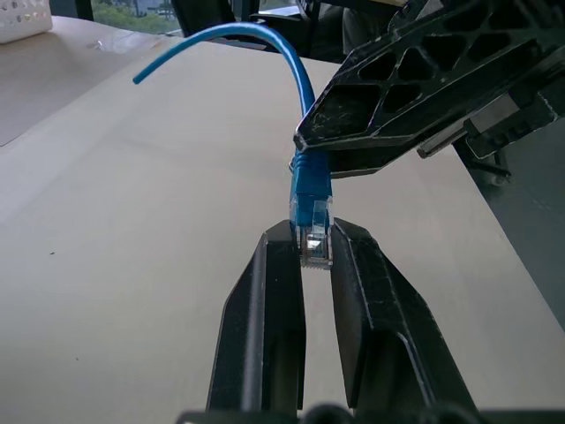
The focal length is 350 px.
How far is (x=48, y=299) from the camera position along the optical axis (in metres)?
0.175

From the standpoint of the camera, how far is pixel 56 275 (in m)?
0.187

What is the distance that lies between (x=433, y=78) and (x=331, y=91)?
0.026 m

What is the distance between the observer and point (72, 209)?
0.228 m

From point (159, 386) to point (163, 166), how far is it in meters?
0.175

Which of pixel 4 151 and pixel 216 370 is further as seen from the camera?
pixel 4 151

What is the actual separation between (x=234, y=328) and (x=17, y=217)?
0.220 metres

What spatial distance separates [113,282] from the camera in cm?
18.8

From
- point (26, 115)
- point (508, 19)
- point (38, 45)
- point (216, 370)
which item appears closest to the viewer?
point (216, 370)

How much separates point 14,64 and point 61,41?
99mm

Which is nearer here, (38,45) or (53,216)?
(53,216)

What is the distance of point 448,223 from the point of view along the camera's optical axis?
0.273m

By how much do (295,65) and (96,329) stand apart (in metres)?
0.149

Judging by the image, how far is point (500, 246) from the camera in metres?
0.258

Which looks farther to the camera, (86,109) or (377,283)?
(86,109)

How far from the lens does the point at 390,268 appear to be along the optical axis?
0.236 feet

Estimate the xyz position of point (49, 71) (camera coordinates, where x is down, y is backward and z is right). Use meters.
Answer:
(-0.161, -0.388, -0.263)

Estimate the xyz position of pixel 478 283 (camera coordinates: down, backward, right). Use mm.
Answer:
(46, -226, 129)

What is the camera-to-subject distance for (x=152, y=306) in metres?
0.179

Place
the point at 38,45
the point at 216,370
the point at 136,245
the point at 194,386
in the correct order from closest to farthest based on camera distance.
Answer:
the point at 216,370
the point at 194,386
the point at 136,245
the point at 38,45

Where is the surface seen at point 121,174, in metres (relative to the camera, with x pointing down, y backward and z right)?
(-0.030, -0.263, -0.122)

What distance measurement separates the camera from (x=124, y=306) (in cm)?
17.7

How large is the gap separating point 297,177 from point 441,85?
1.69 inches
